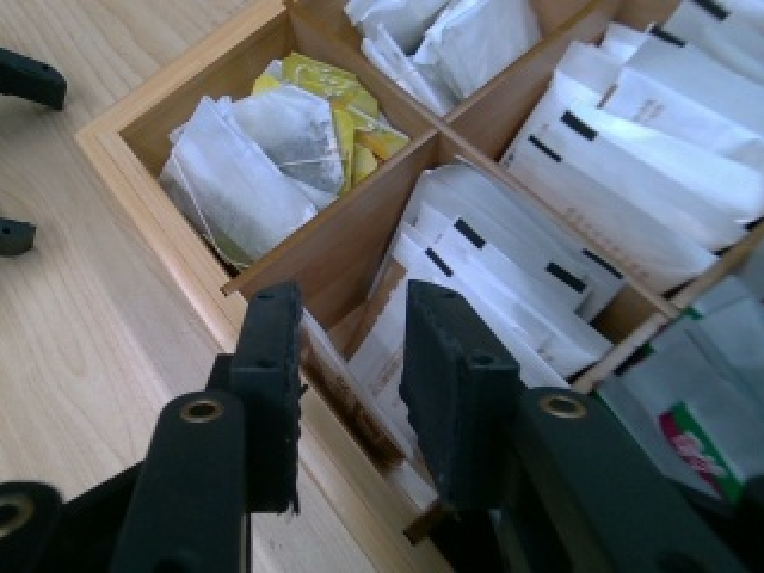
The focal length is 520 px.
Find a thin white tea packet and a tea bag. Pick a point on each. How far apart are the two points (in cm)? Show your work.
Thin white tea packet: pixel (244, 206), depth ≈ 15.2 cm
Tea bag: pixel (282, 115), depth ≈ 15.6 cm
Offset in the image plane ≈ 3.0 cm
Depth offset = 15.6 − 15.2 = 0.4 cm
Straight-line distance = √(offset in the image plane² + depth offset²) = √(3.0² + 0.4²) = 3.0 cm
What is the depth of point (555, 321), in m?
0.125
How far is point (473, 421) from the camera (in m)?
0.074
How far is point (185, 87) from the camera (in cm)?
16.2
